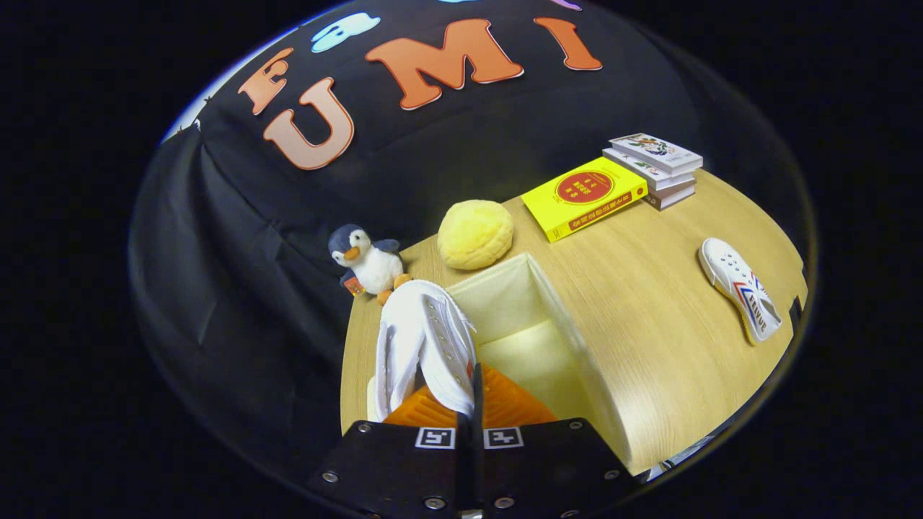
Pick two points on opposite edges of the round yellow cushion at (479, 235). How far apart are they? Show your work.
Physical size ≈ 15.1 cm
Opposite edges: (437, 235), (513, 235)
Size in pixels = 513 - 437 = 76 px
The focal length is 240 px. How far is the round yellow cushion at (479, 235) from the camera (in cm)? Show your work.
Depth = focal length × physical size / size in pixels = 240 × 15.1 / 76 = 47.7 cm
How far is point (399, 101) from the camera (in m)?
0.46
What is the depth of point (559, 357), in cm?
28.8
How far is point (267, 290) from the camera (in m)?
0.69
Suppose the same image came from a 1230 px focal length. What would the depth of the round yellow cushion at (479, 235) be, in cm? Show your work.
Depth = focal length × physical size / size in pixels = 1230 × 15.1 / 76 = 244.4 cm
